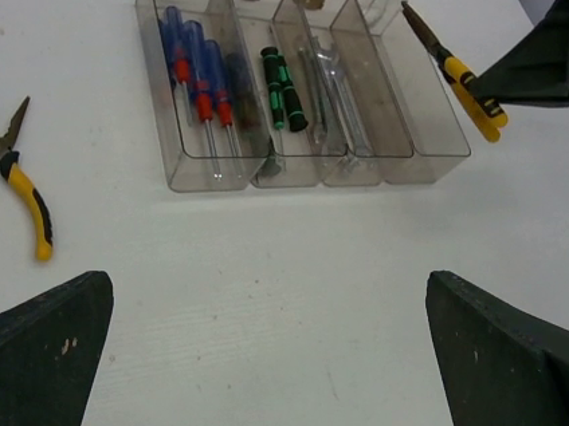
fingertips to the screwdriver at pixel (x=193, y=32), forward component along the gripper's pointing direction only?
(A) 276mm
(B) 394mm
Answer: (B) 394mm
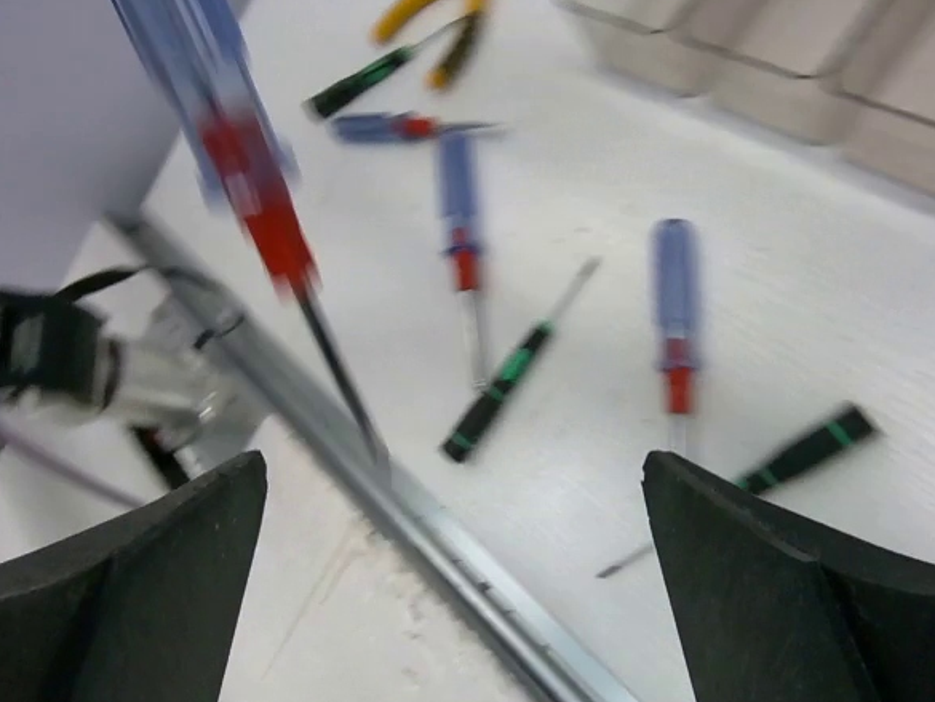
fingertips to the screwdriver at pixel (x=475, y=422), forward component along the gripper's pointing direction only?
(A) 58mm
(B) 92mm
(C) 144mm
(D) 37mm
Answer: (C) 144mm
